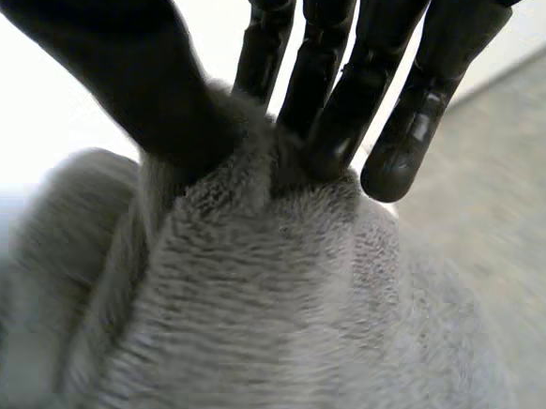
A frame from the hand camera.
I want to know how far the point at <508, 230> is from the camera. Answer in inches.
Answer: 24.8
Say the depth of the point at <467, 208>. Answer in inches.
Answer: 27.2
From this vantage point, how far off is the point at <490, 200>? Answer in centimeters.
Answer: 67.0
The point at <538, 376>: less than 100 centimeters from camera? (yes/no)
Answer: Yes.
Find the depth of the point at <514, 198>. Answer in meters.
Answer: 0.643
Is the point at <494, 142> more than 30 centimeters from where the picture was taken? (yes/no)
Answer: Yes.
